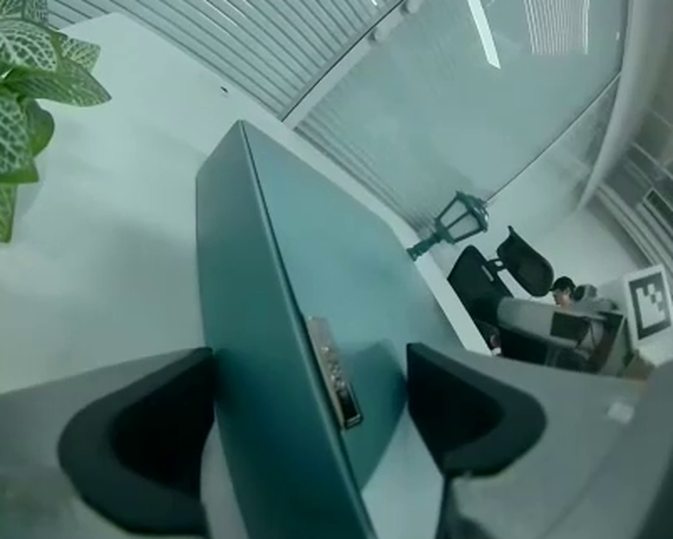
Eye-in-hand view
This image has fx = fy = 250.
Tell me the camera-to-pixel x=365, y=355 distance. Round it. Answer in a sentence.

Pixel x=365, y=355 lies at roughly 12 cm from the camera.

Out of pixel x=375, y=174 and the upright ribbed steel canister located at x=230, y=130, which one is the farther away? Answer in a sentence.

No upright ribbed steel canister in view, so I can't say.

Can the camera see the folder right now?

Yes.

